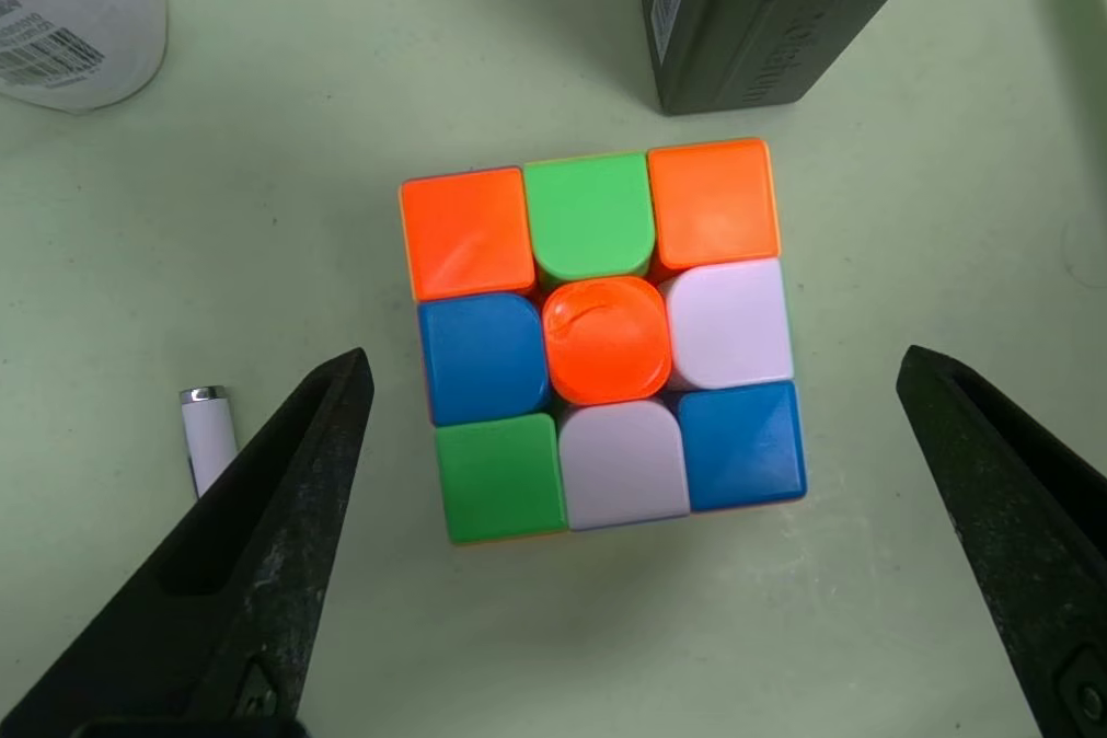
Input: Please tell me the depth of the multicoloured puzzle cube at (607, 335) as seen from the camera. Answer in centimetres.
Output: Around 10.1 centimetres
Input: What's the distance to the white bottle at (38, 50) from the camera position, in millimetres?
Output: Around 128 millimetres
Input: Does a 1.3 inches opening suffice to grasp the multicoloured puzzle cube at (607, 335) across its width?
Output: No
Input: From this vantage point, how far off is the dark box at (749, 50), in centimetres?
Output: Around 12.8 centimetres
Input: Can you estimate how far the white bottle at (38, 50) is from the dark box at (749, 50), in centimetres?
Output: Around 13.0 centimetres
